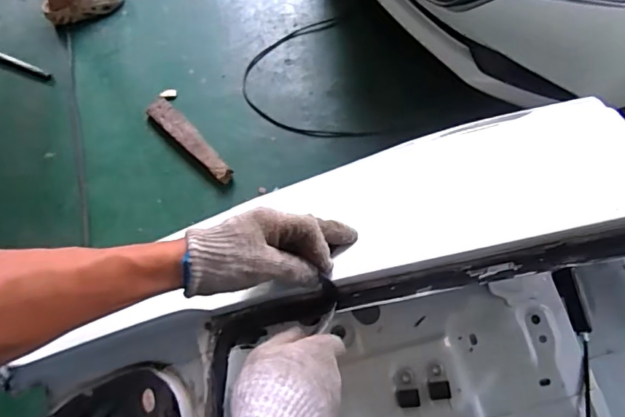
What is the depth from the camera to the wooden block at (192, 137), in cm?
145.9
